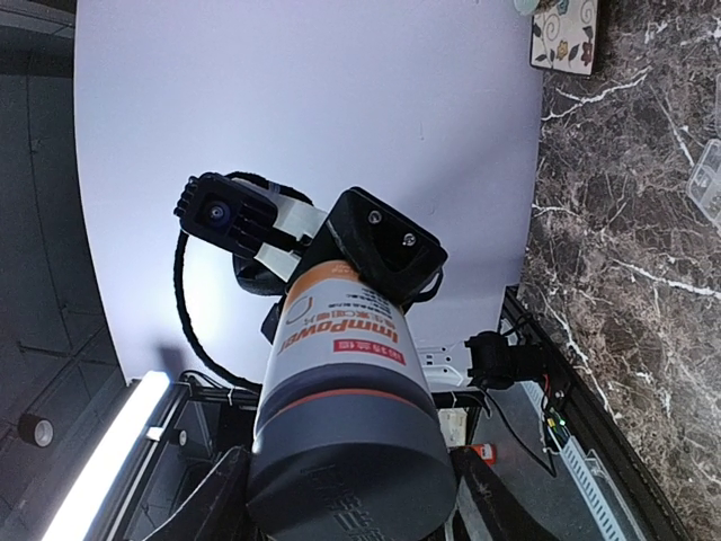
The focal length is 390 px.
Prompt: Is the surface at (264, 86) more remote from the camera than the surface at (153, 387)? Reply YES or NO.
Response: NO.

Prompt: depth check: the surface at (335, 225) vs the surface at (246, 519), which is farther
Response: The surface at (335, 225).

Prompt: What's the distance to the surface at (395, 457) from the camera position?
Response: 2.8 inches.

Prompt: How far apart are the surface at (483, 324) and the surface at (264, 86) in real space, point to point?
Response: 26.1 inches.

